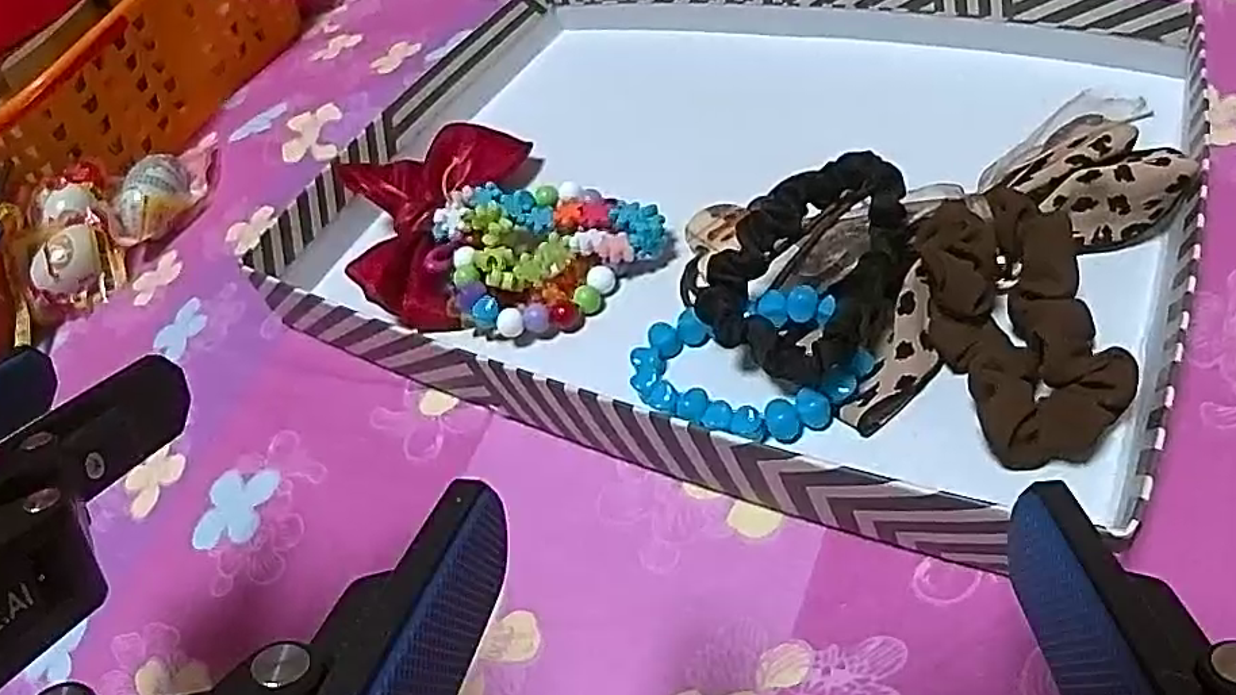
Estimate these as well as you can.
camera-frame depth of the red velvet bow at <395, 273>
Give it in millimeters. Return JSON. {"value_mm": 289}
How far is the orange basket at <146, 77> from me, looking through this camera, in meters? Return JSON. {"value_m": 0.458}
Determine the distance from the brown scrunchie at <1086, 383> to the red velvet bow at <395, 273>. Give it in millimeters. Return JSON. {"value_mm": 235}
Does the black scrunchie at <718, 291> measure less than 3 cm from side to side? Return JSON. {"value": false}
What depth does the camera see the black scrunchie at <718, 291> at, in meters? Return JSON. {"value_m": 0.242}
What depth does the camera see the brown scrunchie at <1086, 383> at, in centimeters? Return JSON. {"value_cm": 19.5}
